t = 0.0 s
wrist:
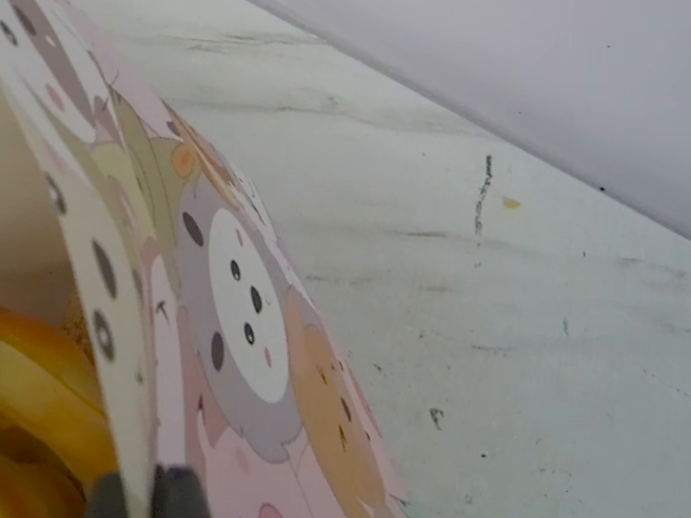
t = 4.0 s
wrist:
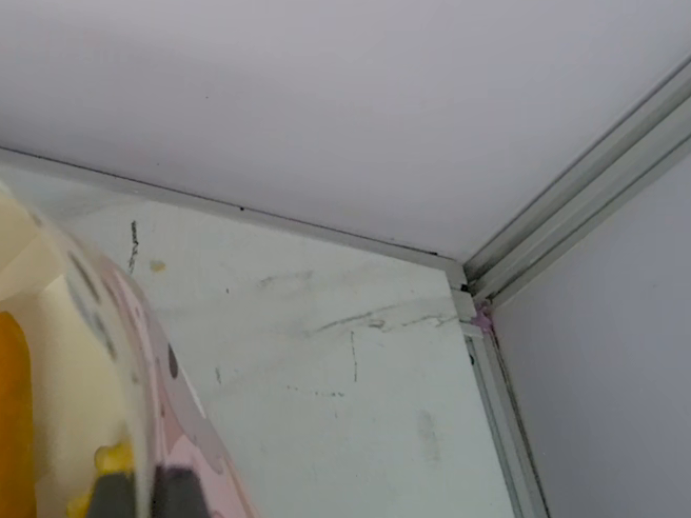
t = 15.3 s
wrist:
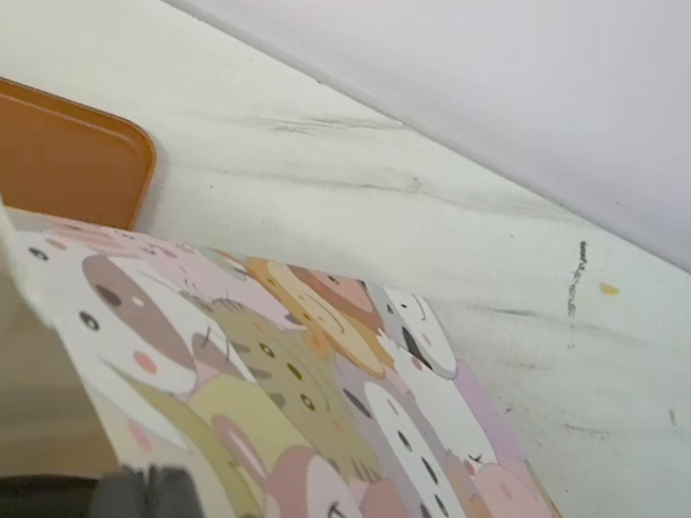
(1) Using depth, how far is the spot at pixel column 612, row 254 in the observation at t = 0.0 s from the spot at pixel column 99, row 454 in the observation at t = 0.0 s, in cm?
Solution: Around 43.1 cm
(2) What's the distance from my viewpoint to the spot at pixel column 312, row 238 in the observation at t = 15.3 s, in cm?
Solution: Around 49.9 cm
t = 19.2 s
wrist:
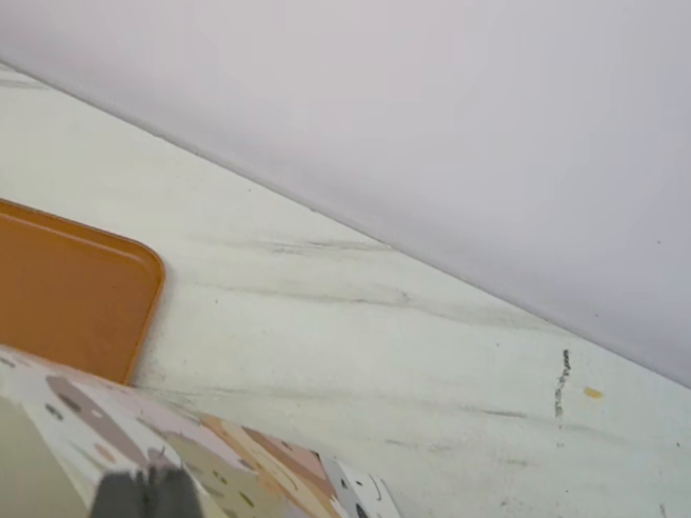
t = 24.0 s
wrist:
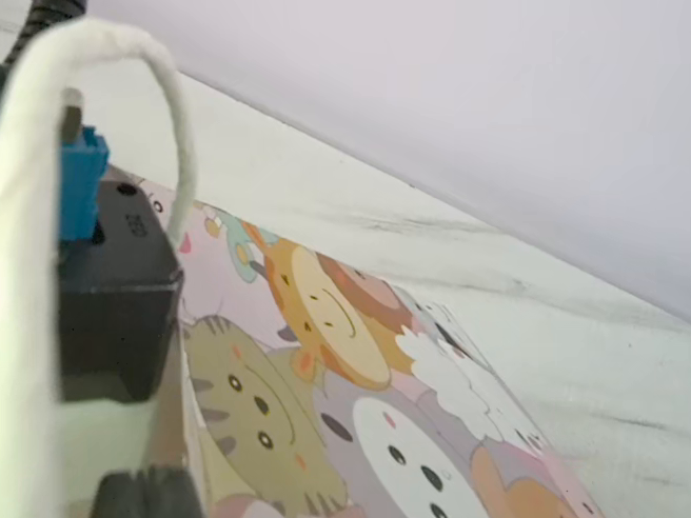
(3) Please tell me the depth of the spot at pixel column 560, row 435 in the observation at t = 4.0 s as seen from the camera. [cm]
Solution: Around 64.6 cm
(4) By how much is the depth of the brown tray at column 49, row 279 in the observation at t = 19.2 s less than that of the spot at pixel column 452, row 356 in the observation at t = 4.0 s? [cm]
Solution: 10.0 cm
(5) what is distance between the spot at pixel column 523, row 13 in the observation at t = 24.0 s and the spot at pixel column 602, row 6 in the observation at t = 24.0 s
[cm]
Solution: Around 4.9 cm
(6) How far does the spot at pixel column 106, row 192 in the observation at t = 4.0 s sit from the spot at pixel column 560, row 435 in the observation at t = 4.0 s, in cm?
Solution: Around 38.7 cm
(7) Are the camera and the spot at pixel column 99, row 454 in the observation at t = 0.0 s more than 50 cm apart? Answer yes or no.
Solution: No
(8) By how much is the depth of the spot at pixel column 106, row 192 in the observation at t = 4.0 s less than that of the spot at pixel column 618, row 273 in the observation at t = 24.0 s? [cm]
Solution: 11.9 cm
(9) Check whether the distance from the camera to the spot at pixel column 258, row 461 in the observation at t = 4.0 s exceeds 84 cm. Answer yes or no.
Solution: No
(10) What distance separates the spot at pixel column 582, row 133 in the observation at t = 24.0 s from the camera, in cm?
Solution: Around 58.7 cm
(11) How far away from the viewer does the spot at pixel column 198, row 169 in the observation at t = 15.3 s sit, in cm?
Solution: Around 49.6 cm
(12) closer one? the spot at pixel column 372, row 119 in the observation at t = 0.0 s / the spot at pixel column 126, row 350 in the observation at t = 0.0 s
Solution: The spot at pixel column 126, row 350 in the observation at t = 0.0 s
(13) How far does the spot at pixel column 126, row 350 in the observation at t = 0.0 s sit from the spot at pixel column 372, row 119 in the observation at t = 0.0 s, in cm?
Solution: Around 45.0 cm
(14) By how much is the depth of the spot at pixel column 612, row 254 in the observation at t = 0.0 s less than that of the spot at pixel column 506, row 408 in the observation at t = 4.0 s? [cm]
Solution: 9.2 cm
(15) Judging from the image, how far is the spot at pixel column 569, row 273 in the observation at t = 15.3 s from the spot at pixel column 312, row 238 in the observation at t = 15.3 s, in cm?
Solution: Around 18.0 cm
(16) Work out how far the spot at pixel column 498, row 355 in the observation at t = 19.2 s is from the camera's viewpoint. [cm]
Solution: Around 61.0 cm
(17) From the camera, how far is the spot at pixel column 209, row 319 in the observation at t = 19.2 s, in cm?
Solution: Around 54.3 cm
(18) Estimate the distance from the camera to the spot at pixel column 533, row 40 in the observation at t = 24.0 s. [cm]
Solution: Around 56.3 cm
